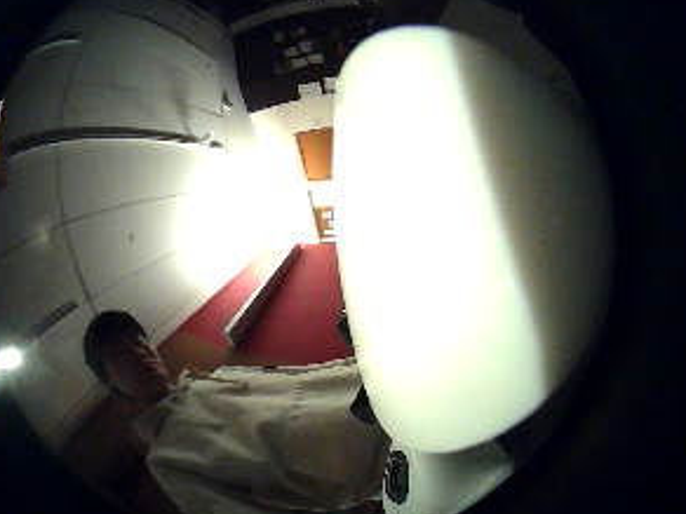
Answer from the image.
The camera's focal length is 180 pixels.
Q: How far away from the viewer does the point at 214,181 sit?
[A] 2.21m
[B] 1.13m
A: A
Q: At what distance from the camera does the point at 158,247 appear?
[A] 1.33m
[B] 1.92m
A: A
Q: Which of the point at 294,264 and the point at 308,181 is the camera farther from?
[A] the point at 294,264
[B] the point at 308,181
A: B
